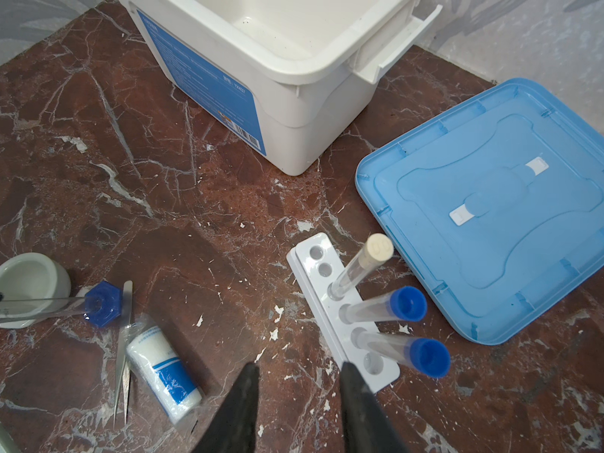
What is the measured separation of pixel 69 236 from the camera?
1.008 feet

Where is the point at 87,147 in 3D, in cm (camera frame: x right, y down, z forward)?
(-30.3, -10.5, 35.3)

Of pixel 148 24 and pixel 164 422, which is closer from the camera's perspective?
pixel 164 422

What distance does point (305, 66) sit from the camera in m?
0.176

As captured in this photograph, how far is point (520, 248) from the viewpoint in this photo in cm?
31.4

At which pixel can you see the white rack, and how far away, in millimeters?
(302, 257), 257 millimeters

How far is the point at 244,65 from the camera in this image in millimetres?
212

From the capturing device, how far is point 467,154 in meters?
0.360

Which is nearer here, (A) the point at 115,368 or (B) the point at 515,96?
(A) the point at 115,368

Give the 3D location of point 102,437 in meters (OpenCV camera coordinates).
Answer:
(-0.192, 0.190, 0.239)

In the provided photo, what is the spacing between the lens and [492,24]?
1.316 feet

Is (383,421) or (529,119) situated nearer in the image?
(383,421)

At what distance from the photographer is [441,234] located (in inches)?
12.51

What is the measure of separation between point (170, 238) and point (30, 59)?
402 millimetres

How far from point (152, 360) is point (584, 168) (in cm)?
57.0

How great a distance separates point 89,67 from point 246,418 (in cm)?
55.2

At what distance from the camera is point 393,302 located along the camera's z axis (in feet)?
0.438

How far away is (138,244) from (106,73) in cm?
29.1
